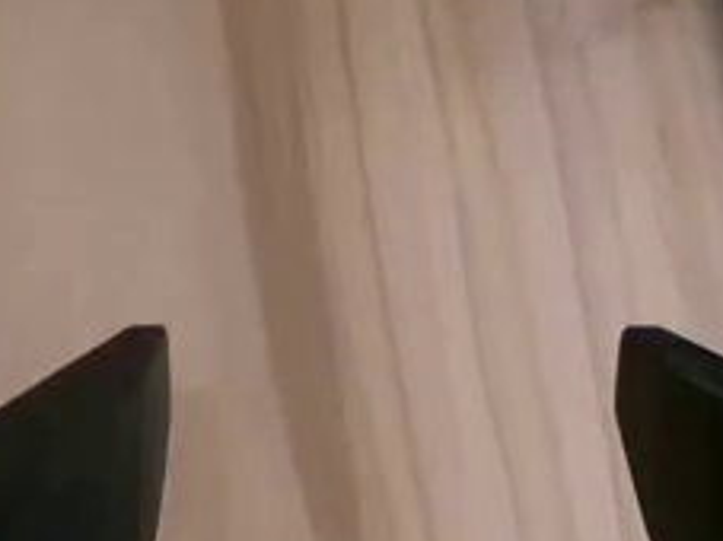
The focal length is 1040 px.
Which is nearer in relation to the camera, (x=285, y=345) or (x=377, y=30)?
(x=285, y=345)

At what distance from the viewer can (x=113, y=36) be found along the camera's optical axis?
1.099 feet

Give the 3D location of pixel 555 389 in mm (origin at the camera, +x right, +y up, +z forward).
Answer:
(75, -46, 411)

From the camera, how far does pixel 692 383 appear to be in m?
0.09

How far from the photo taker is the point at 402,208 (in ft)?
1.27

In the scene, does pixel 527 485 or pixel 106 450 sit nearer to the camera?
pixel 106 450

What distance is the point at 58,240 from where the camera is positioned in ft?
1.03

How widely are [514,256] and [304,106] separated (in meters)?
0.10

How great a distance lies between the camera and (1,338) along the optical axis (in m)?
0.30

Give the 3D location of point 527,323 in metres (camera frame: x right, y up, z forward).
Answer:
(0.064, -0.020, 0.409)

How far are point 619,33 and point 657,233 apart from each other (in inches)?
3.63

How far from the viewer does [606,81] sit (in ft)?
1.49

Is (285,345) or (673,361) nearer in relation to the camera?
(673,361)

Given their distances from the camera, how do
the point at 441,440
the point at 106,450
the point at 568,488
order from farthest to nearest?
1. the point at 568,488
2. the point at 441,440
3. the point at 106,450

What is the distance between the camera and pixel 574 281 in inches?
16.76

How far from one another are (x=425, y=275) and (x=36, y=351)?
0.480 ft

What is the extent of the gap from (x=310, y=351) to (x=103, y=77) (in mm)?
115

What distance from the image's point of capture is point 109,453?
8.3cm

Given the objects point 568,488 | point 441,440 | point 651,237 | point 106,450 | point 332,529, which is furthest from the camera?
point 651,237

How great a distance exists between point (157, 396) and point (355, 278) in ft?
0.90

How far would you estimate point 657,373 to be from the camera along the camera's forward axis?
9.9 cm

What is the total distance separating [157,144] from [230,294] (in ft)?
0.18

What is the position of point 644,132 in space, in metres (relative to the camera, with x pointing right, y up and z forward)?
(0.126, 0.062, 0.463)
